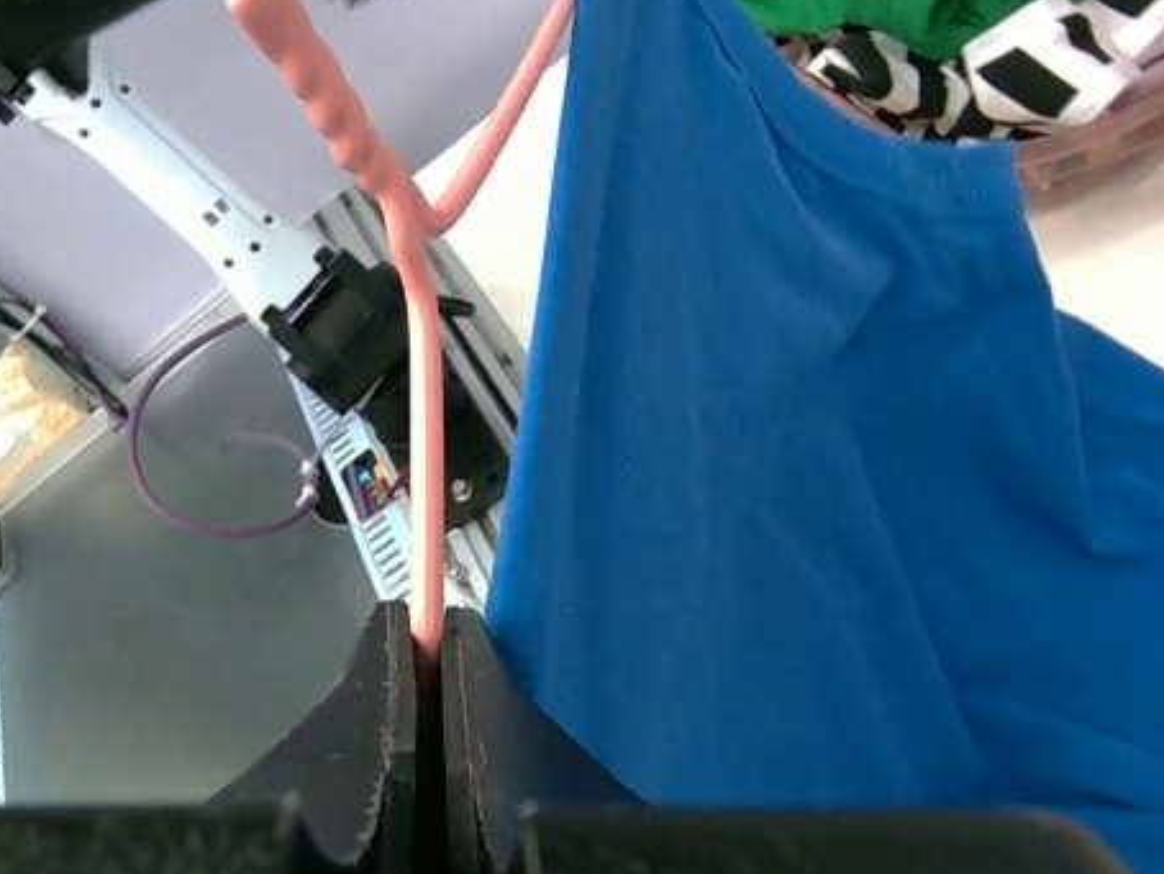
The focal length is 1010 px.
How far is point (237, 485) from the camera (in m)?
0.783
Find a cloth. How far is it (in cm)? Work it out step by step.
Position in the image: (1047, 67)
Edges: (995, 26), (1015, 137)
Apparent size = √((1015 − 995)² + (137 − 26)²) = 113 px
Physical size ≈ 5.3 cm
Depth = focal length × physical size ÷ apparent size = 1010 × 5.3 ÷ 113 = 47.4 cm
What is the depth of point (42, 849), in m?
0.033
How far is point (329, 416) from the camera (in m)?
0.762
